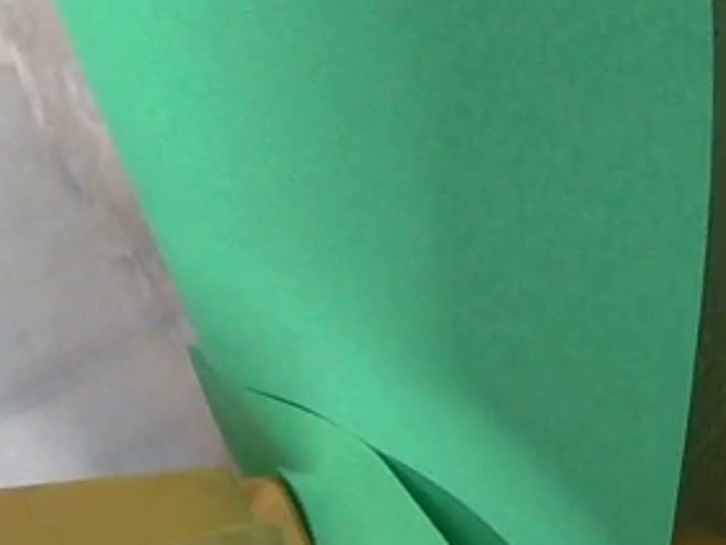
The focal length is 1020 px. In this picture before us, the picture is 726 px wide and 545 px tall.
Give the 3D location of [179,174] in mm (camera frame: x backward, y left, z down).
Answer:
(-137, 24, -13)

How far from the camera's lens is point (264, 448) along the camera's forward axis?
0.15 m

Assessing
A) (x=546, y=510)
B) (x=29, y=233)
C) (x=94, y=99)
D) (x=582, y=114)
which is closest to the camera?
(x=582, y=114)

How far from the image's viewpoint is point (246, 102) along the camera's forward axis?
0.11 metres

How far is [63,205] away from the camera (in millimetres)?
190

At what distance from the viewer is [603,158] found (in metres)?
0.08

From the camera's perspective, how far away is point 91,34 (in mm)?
138

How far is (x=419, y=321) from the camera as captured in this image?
104 millimetres

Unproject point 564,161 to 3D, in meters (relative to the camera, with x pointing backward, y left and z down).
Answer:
(-0.080, -0.016, -0.009)

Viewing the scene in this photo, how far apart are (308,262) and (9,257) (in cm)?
13.5

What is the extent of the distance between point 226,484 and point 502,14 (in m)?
0.09

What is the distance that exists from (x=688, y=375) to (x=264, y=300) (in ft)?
0.22

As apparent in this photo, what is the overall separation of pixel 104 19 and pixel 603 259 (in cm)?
8.0

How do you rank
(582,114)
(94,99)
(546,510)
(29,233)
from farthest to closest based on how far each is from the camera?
1. (29,233)
2. (94,99)
3. (546,510)
4. (582,114)

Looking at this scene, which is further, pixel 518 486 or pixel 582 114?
pixel 518 486

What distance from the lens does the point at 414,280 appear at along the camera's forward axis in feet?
0.34

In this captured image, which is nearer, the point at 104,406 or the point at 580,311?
the point at 580,311

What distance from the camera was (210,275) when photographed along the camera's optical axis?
143mm

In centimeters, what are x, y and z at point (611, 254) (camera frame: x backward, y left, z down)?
(-8.0, -2.0, -0.1)

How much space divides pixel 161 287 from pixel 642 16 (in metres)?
0.12

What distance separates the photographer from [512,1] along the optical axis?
0.08 metres
